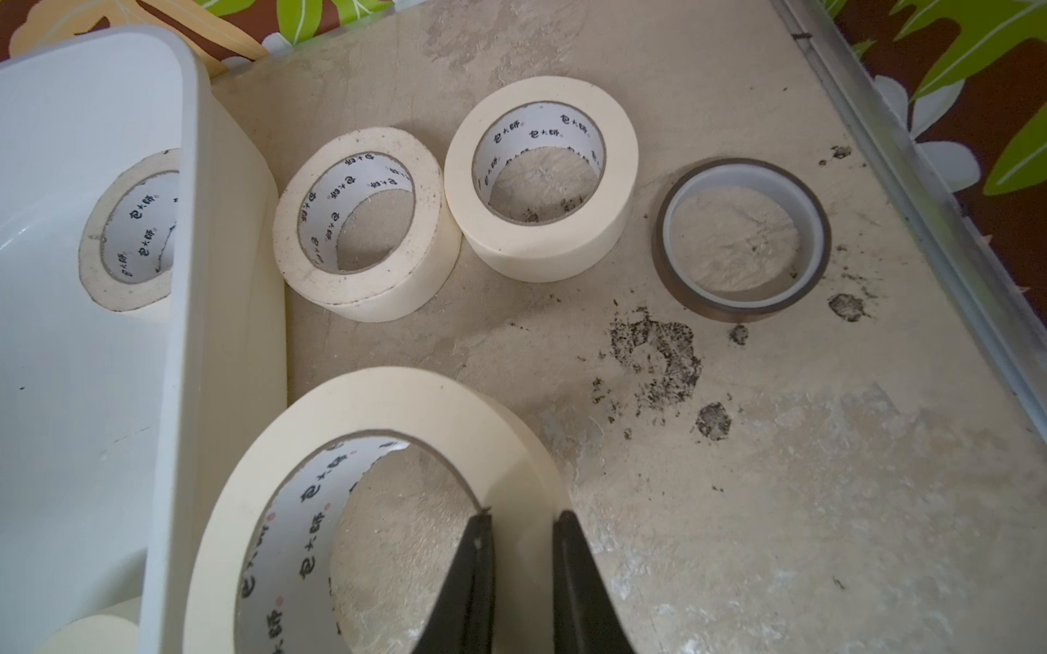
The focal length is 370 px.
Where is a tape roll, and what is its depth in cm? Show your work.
Position in the image: (547, 112)
Edge pixels: (445, 163), (632, 193)
Apparent span = √((632 - 445)² + (193 - 163)²) = 189 px
Real span ≈ 11.4 cm
Distance from the camera = focal length × real span / apparent span = 370 × 11.4 / 189 = 22.3 cm
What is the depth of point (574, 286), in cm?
23.3
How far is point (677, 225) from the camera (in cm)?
23.1
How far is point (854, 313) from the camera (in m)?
0.203
